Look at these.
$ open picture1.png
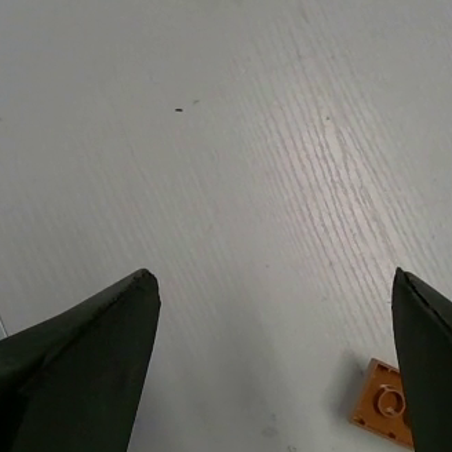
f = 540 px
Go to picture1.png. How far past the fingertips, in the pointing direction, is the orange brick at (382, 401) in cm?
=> 1.5
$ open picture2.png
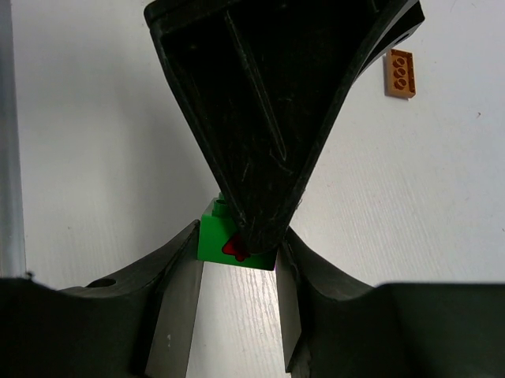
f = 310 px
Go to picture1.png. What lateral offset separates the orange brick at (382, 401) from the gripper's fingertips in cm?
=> 4.7 right
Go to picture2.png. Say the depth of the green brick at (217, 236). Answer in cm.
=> 12.3
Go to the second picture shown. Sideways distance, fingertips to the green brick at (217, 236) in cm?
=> 0.8 left
